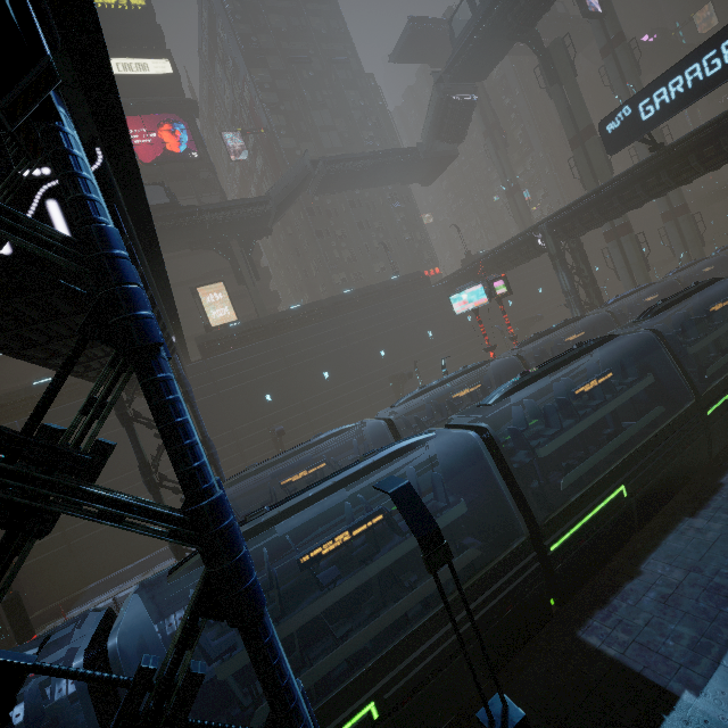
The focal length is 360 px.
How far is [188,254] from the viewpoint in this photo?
134 feet

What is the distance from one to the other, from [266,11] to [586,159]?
4613 cm

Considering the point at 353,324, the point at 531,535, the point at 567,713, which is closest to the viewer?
the point at 567,713

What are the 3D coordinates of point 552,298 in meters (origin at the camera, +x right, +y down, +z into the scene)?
(23.68, -8.23, 45.78)

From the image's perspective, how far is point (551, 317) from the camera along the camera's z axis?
45.2 metres

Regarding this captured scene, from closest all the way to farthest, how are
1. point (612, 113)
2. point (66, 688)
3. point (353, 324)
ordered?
point (66, 688)
point (612, 113)
point (353, 324)

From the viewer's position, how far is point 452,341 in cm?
3872

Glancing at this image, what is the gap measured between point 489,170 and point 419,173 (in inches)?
1539

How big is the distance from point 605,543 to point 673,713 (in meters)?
3.89

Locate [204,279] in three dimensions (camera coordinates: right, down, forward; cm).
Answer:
(-1810, -960, 4122)

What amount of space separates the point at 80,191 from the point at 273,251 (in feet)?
180

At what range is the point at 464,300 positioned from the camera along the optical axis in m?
24.9

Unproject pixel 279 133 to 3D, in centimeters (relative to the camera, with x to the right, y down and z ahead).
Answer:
(-1046, -2844, 4494)

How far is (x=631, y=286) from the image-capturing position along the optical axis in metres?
33.0

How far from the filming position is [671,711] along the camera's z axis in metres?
6.18

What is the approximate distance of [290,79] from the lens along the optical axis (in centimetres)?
4819

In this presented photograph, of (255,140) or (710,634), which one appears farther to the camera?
(255,140)

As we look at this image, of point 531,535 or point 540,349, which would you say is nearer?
point 531,535

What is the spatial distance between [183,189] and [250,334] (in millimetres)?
22739

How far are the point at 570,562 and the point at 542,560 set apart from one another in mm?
718

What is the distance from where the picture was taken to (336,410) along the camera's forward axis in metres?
32.7

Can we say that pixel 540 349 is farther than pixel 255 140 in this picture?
No

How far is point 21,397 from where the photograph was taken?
80.9ft
